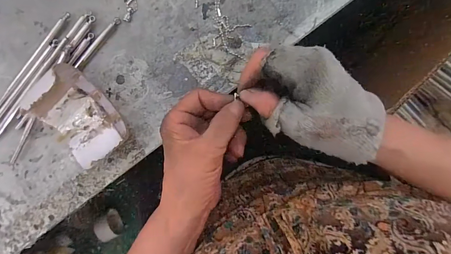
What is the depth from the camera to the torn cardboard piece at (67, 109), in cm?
26.9
